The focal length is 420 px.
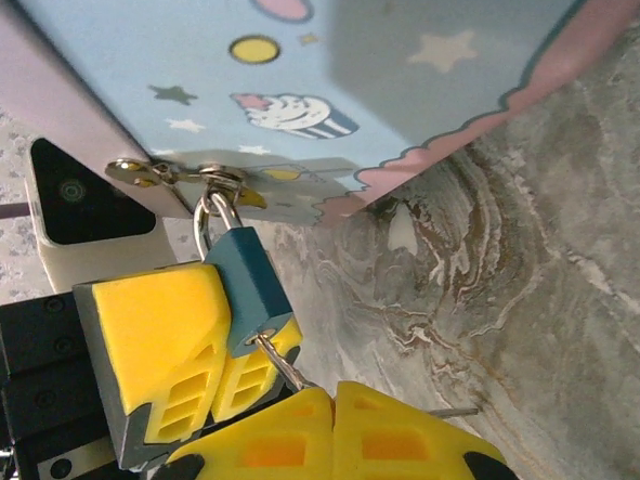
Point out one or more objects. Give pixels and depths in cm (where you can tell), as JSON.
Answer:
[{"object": "small dark-blue padlock", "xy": [251, 283], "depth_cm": 9.3}, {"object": "light-blue cartoon tin", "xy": [338, 64]}, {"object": "key", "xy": [282, 363]}, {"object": "thin metal pin", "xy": [457, 412], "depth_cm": 11.7}]

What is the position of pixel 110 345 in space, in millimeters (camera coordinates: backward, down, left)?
(-98, 24, 48)

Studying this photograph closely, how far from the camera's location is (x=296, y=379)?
98 mm

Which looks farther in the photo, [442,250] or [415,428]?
[442,250]

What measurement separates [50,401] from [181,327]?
0.070m

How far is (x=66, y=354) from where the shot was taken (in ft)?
0.446

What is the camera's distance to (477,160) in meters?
0.114

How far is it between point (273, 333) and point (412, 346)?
0.064m

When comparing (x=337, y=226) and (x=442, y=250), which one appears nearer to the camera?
(x=442, y=250)

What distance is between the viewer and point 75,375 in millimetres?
136

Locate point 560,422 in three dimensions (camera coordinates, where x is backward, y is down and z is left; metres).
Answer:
(-0.085, 0.038, -0.050)

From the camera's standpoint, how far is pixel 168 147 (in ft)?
0.290

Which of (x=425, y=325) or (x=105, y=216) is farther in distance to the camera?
(x=105, y=216)

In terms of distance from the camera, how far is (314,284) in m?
0.253

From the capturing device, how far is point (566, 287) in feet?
0.279

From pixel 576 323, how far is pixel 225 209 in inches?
3.18

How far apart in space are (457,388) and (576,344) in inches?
1.73

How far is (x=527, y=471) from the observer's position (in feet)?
0.304
